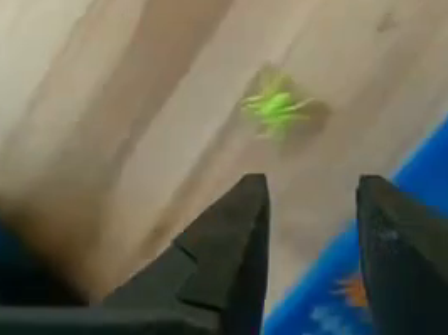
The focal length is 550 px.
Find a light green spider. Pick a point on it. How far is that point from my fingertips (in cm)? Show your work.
Where the fingertips would meet: pixel (318, 204), depth: about 11.0 cm
Light green spider: pixel (273, 106), depth: about 27.8 cm
Forward = object depth - fingertip depth = 27.8 - 11.0 = 16.8 cm
Right of the fingertips: about -0.7 cm
Down from the fingertips: about -2.0 cm
Total distance = sqrt(forward^2 + right^2 + down^2) = sqrt(16.8^2 + (-0.7)^2 + (-2.0)^2) = 16.9 cm
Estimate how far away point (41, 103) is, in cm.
31.0
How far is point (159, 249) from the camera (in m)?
0.297
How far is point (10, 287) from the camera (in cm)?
29.8
